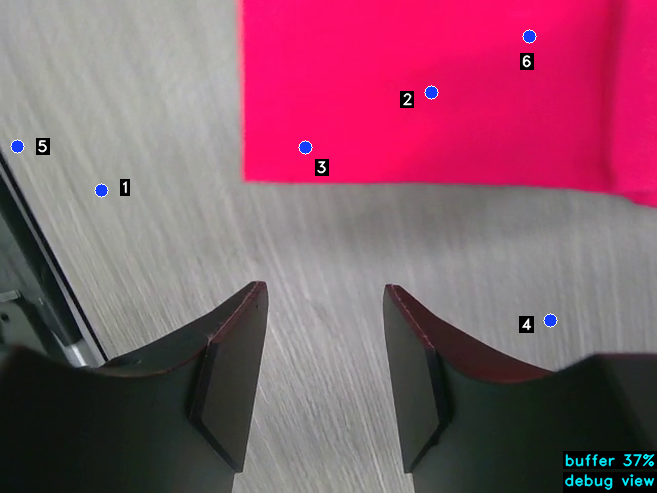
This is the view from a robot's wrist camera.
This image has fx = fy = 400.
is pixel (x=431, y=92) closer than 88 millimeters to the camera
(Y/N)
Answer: N
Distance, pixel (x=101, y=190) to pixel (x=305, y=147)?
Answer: 118 millimeters
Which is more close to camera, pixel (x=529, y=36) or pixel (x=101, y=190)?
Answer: pixel (x=529, y=36)
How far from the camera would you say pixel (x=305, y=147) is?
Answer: 200 millimeters
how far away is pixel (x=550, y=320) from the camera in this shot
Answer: 219 millimeters
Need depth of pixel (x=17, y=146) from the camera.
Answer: 217 millimeters
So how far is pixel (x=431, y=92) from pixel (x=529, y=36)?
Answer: 46 millimeters
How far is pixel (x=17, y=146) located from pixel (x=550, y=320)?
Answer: 307 millimeters
